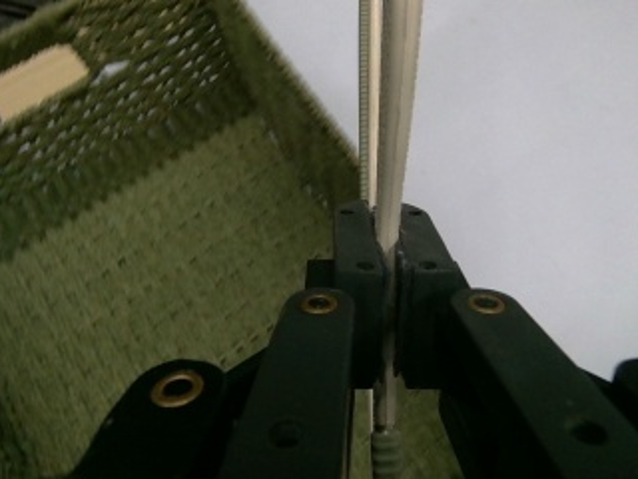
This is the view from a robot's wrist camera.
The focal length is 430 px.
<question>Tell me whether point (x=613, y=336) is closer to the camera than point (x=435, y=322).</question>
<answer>no</answer>
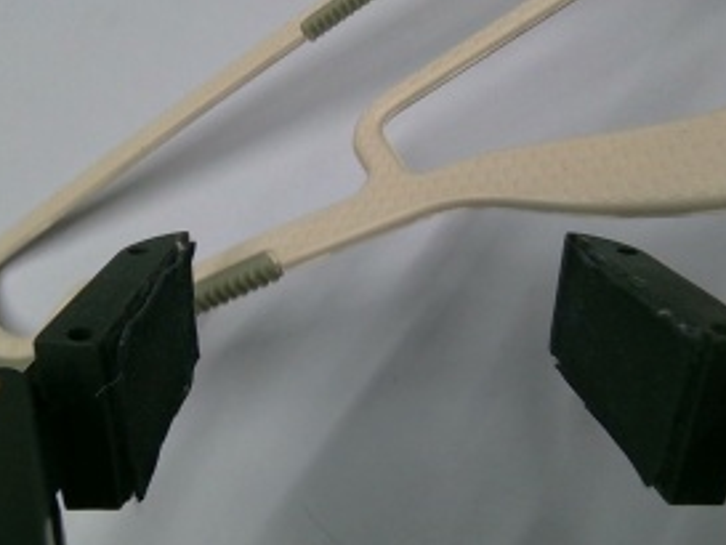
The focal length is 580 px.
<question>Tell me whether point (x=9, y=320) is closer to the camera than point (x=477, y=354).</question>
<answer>no</answer>
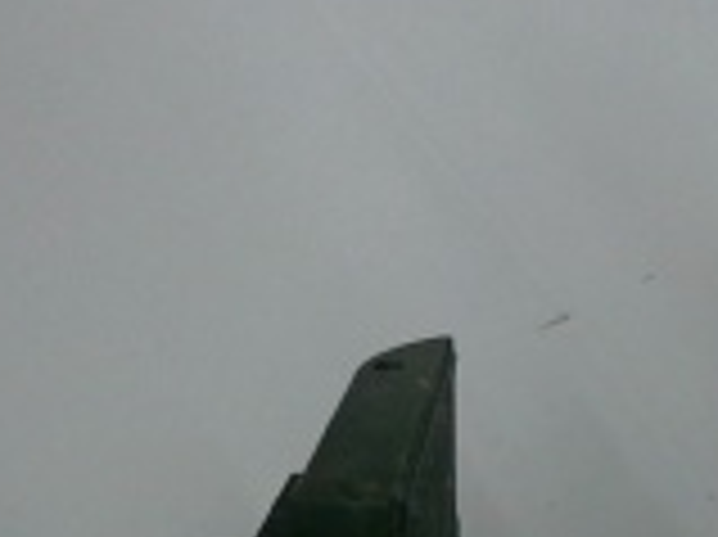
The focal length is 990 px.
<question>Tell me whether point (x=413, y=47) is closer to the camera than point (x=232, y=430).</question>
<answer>no</answer>
